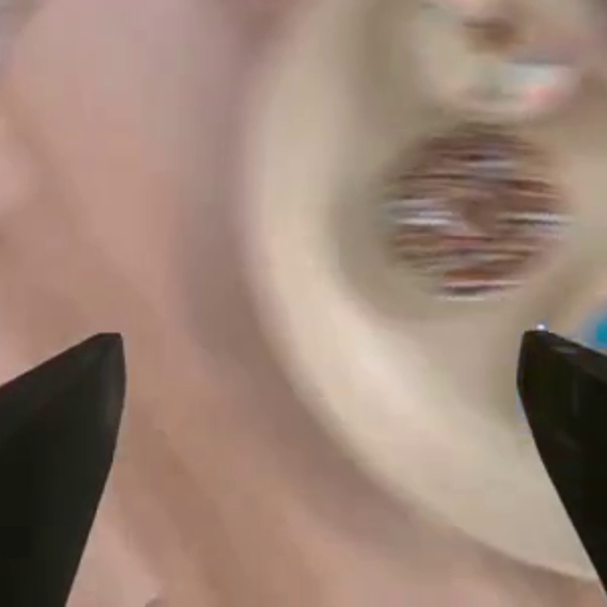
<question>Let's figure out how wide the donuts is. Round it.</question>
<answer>around 5 centimetres</answer>
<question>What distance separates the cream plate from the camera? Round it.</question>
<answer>around 20 centimetres</answer>
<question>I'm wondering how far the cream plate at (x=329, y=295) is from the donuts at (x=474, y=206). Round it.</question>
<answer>around 5 centimetres</answer>
